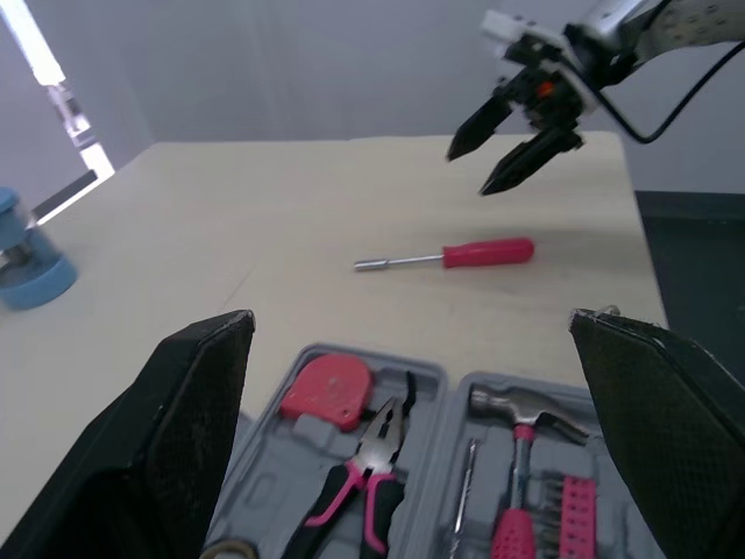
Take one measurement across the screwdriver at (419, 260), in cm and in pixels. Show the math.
Actual size ≈ 17.0 cm
Endpoints: (354, 267), (533, 248)
Size in the image = √((533 - 354)² + (267 - 248)²) = 180 px
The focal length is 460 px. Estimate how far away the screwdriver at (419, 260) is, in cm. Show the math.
Depth = focal length · actual size / size in the image = 460 · 17.0 / 180 = 43.4 cm
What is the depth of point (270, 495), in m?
0.279
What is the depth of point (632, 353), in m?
0.078
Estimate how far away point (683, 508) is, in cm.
6.7
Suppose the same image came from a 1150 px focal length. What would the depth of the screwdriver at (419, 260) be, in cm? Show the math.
Depth = focal length · actual size / size in the image = 1150 · 17.0 / 180 = 108.6 cm
